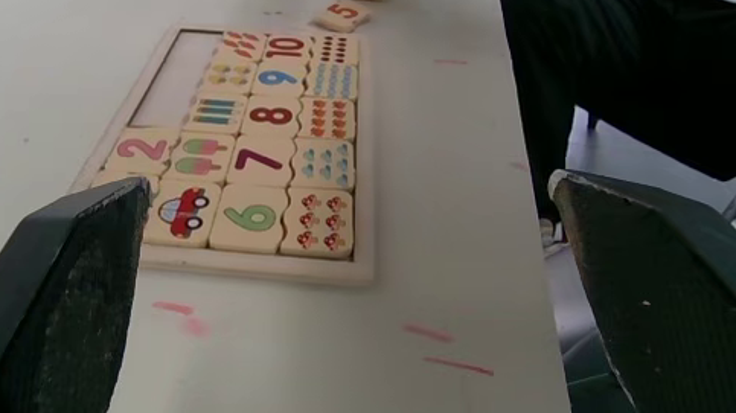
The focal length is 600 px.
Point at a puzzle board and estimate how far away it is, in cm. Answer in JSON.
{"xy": [247, 125], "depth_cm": 29.5}
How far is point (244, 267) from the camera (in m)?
0.22
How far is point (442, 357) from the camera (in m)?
0.20
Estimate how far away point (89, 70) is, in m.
0.34
